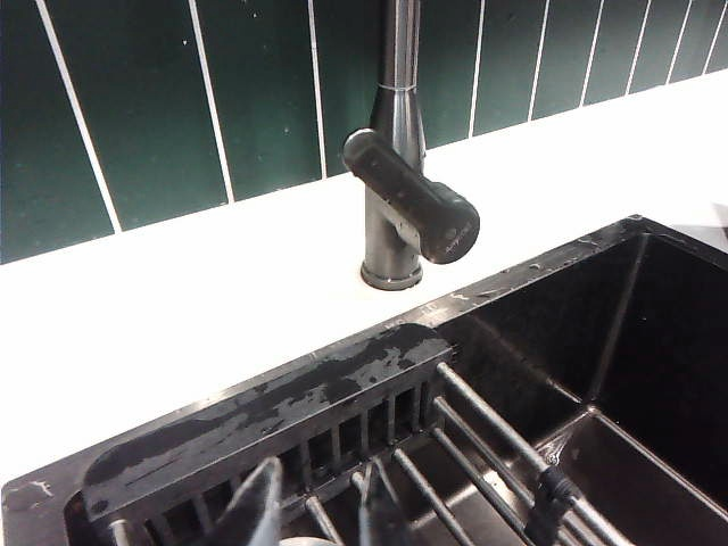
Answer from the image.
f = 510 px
the point at (388, 176) observed depth ... 260 millimeters
camera-to-point at (154, 425) distance ... 278 millimeters
farther target (the dark slatted rack located at (342, 398), the point at (582, 59)) ... The point at (582, 59)
less depth (the point at (340, 72) vs the point at (124, 160)) ... The point at (124, 160)
the point at (126, 488) distance from the dark slatted rack located at (342, 398) ... 113 millimeters
the point at (292, 104) z-depth ... 372 millimeters
distance camera to the point at (126, 488) ... 245 millimeters
